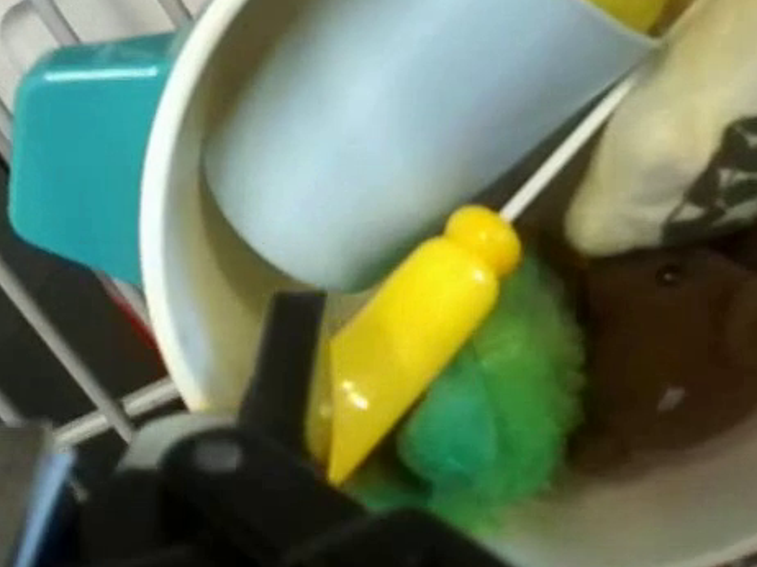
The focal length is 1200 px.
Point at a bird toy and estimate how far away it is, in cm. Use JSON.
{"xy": [741, 90], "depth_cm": 16.9}
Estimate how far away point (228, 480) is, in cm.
11.2
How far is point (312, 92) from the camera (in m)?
0.181
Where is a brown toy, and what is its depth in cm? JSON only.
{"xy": [682, 354], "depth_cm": 19.9}
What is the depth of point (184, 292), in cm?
18.2
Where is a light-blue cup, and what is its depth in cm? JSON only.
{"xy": [430, 84], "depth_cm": 17.7}
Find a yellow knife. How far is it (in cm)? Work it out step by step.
Pixel: (426, 330)
Opposite edges: (363, 304), (441, 371)
Span in pixels = √((441 − 363)² + (371 − 304)²) = 103 px
Real span ≈ 1.5 cm
Distance from the camera = focal length × real span ÷ span in pixels = 1200 × 1.5 ÷ 103 = 17.5 cm
